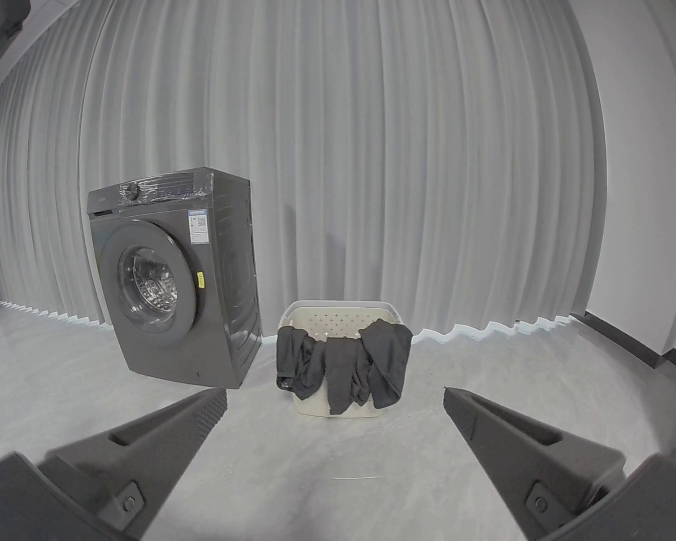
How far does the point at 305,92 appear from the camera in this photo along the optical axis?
0.909 m

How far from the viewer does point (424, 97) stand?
919 millimetres

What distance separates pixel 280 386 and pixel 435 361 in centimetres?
76.6

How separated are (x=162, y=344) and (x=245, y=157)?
92.3 cm

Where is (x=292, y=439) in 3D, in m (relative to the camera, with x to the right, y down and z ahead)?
(-0.144, 0.551, 0.649)

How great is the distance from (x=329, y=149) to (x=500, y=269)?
1.109 meters

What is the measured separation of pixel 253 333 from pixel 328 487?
0.748 meters

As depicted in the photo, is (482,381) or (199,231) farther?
(482,381)

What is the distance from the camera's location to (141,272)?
0.785m

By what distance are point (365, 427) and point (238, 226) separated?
2.947ft

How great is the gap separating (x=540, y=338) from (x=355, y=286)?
121.6 cm

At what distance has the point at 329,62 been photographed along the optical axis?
0.885 meters

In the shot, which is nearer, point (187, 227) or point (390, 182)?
point (187, 227)

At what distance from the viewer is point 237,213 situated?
2.924 feet

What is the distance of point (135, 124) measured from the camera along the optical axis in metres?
0.929

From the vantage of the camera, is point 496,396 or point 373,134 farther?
point 373,134

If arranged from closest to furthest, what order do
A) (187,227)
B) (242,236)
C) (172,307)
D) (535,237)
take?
1. (187,227)
2. (172,307)
3. (242,236)
4. (535,237)

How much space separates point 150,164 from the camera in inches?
38.64

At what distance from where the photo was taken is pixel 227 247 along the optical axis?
2.636ft

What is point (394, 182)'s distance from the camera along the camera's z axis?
1029mm

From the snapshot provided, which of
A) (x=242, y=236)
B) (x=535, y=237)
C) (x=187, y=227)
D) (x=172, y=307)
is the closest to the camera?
(x=187, y=227)

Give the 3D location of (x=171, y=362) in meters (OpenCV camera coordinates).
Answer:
(-0.695, 0.386, 0.801)

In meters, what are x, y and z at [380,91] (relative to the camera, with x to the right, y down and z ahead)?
(0.203, -0.832, 0.918)
